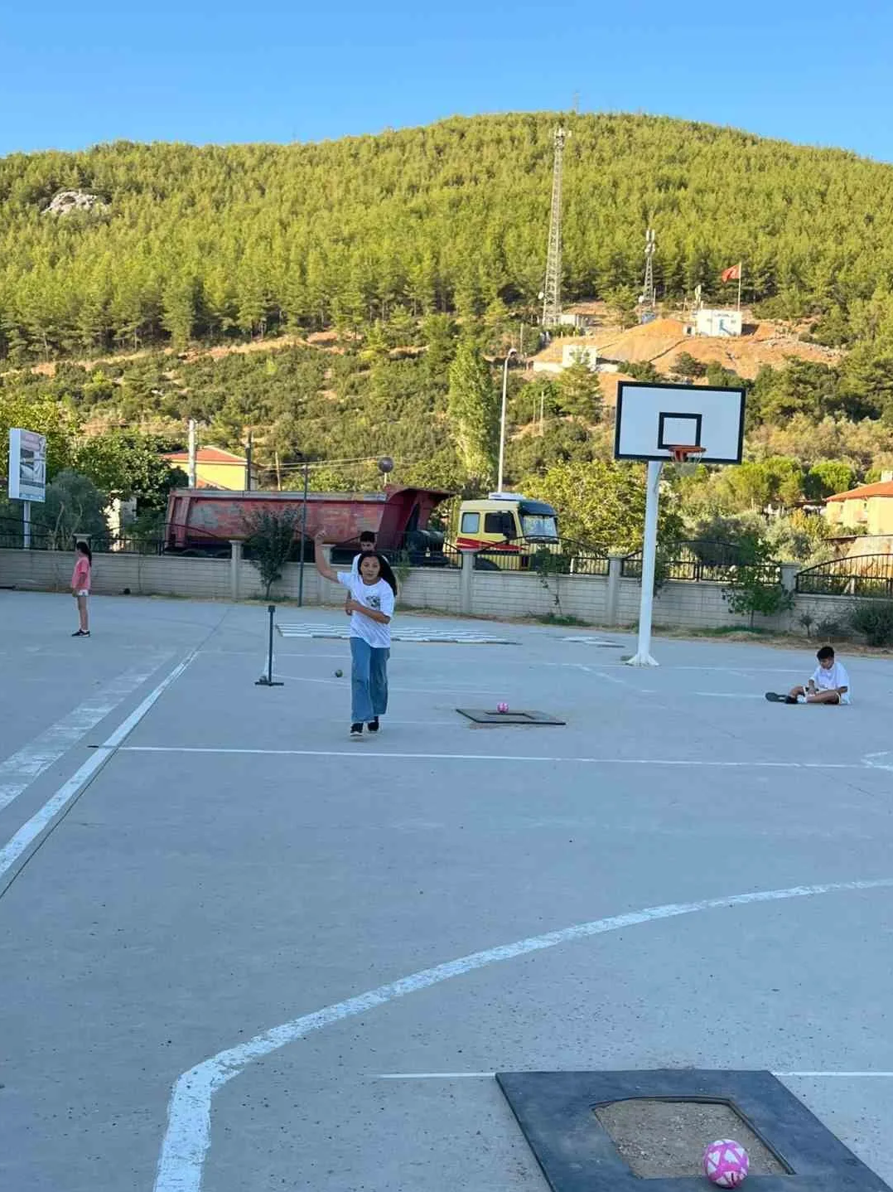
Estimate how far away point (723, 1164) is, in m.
3.285
